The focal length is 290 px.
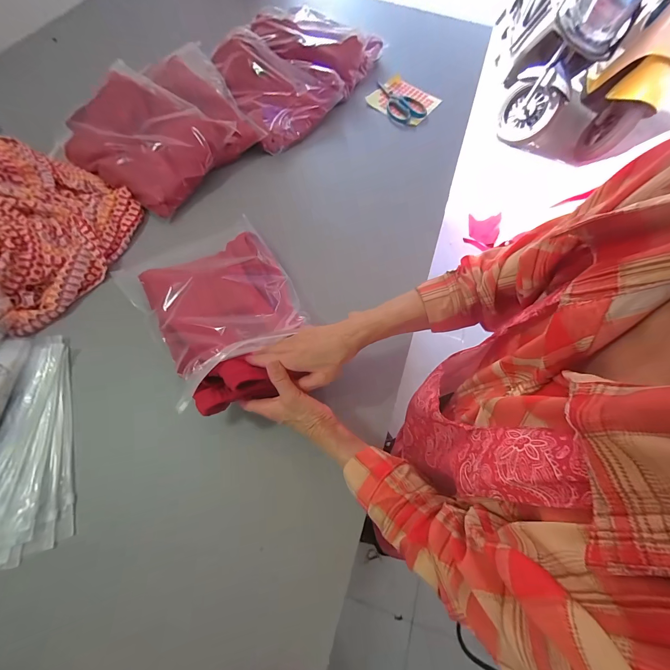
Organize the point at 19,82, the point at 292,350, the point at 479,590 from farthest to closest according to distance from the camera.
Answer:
the point at 19,82, the point at 292,350, the point at 479,590

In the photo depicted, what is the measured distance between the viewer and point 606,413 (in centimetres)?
12.8

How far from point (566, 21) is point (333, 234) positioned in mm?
2117

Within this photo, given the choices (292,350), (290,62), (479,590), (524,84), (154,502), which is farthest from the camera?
(524,84)

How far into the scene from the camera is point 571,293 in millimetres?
187

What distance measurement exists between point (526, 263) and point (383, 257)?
49.4cm

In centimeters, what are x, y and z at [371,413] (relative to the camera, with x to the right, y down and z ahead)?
(5.7, 12.3, 45.4)

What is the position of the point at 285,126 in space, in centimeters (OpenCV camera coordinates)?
(-11.3, -47.5, 66.0)

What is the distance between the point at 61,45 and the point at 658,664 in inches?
59.84

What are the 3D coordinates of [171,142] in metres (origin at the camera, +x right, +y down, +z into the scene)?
(-0.315, -0.369, 0.557)

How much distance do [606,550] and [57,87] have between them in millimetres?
1588

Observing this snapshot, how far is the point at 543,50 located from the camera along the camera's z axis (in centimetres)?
179.4

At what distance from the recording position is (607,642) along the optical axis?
0.355 ft

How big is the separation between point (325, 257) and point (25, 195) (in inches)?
21.93

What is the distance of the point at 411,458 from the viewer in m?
0.401

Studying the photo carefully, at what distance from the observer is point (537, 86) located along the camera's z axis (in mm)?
1769

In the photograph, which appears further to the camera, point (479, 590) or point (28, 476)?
point (28, 476)

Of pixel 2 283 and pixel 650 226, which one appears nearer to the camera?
pixel 650 226

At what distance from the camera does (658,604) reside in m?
0.099

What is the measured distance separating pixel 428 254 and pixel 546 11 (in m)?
2.233

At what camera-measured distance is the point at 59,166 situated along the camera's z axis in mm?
579

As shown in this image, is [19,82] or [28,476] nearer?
[28,476]

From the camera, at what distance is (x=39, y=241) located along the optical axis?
18.59 inches
